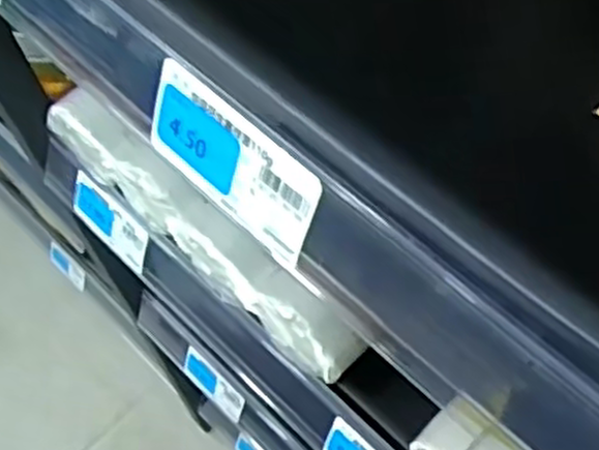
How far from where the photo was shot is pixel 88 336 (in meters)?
1.168

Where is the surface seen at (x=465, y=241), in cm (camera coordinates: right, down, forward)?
(5.0, 0.5, 24.5)

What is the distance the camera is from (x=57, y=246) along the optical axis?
116.9 cm

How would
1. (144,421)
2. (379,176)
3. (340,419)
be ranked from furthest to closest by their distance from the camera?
(144,421), (340,419), (379,176)

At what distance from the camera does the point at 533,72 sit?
295mm

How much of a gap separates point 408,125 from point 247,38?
0.068 m

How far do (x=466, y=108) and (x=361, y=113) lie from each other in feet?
0.122

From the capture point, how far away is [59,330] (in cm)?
118.7

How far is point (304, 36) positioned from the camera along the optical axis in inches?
12.18

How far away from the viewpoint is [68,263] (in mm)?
1163

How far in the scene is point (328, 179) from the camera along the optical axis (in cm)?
26.7

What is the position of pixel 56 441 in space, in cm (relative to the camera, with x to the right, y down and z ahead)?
(-35.3, 31.6, 121.1)

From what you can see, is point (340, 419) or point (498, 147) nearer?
point (498, 147)

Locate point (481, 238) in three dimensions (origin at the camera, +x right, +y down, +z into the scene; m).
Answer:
(0.055, 0.004, 0.246)

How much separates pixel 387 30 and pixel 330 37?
2.2 centimetres

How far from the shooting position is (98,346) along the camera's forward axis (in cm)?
116.2

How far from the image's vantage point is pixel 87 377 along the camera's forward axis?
1179mm

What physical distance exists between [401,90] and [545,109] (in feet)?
0.163

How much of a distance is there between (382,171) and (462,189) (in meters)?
0.026

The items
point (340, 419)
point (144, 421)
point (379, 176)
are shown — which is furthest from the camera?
point (144, 421)

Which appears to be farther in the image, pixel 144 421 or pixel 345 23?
pixel 144 421

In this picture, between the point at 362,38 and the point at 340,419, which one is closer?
the point at 362,38
